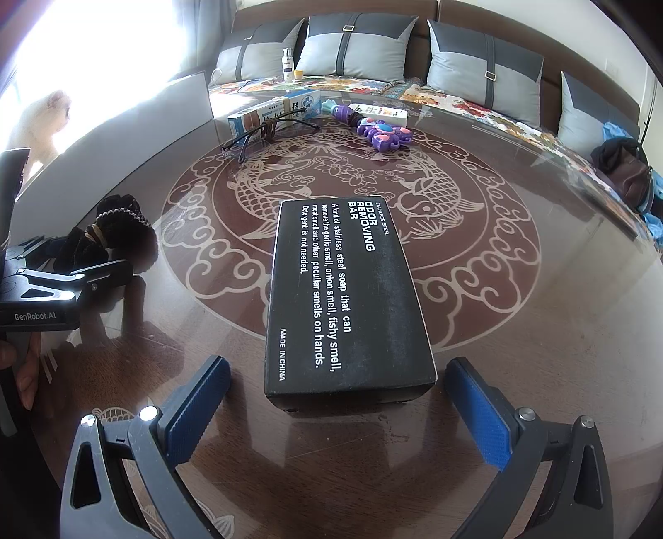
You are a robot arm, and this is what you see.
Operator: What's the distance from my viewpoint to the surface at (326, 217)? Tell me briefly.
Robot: 5.1 inches, roughly.
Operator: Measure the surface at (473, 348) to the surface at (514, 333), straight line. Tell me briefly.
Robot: Somewhere around 1.3 inches.
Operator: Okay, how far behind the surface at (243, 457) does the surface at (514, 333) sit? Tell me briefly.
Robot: The surface at (514, 333) is farther by 1.3 inches.
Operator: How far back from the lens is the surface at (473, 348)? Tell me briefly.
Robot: Maybe 4.7 inches.
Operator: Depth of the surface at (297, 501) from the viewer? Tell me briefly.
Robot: The camera is 3.1 inches from the surface at (297, 501).
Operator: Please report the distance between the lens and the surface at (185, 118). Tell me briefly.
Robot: The camera is 11.9 inches from the surface at (185, 118).
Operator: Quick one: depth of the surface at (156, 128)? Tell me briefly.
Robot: Around 10.2 inches.
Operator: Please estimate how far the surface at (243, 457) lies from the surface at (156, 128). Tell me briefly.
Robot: Approximately 16.7 inches.
